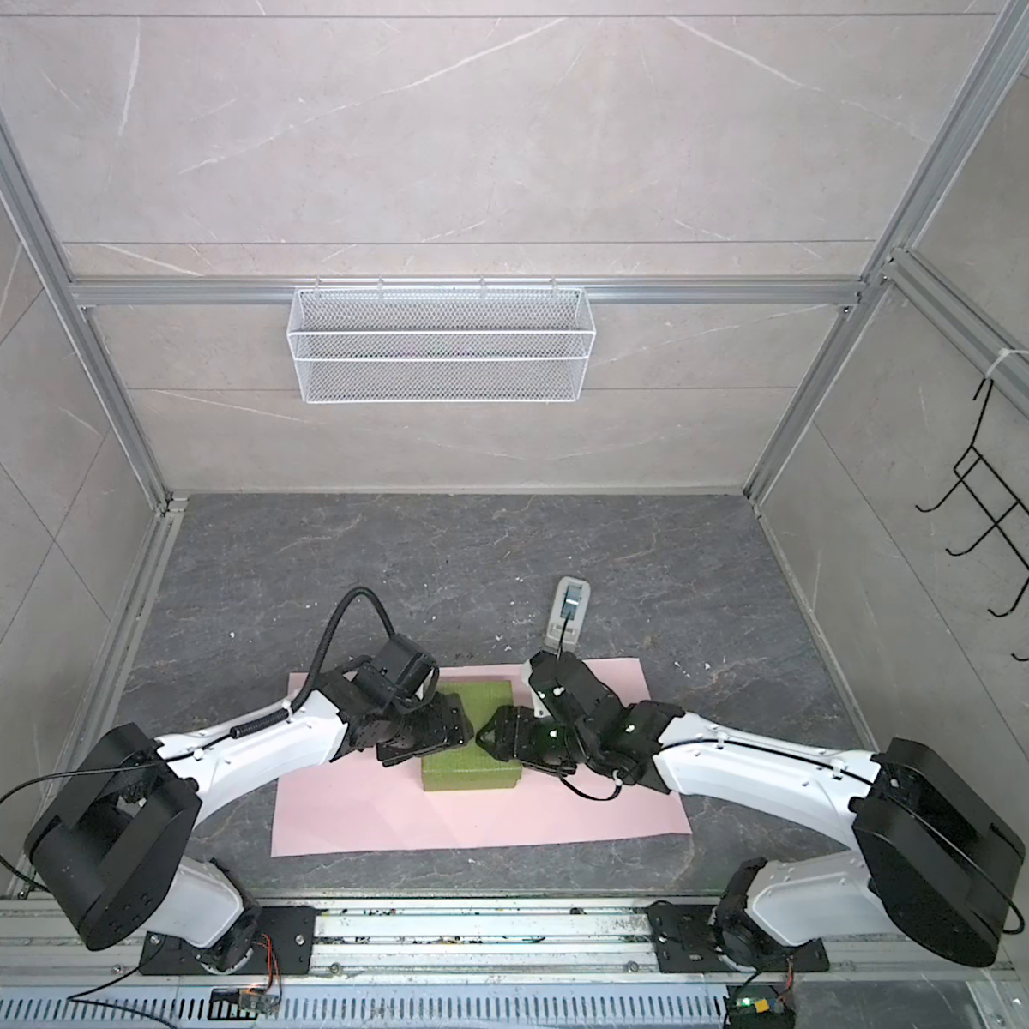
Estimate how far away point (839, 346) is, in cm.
99.5
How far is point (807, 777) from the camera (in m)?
0.49
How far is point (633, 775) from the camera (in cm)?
61.2
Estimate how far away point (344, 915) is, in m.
0.78
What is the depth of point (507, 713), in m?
0.77
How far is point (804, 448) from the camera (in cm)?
114.8
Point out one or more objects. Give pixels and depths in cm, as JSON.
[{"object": "white wire mesh basket", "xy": [352, 352], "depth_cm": 95.5}]
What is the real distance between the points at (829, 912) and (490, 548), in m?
0.72
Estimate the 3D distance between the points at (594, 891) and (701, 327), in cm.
84.3
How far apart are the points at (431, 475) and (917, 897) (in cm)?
94.6
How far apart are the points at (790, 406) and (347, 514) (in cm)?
82.3
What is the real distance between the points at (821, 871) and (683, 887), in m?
0.27
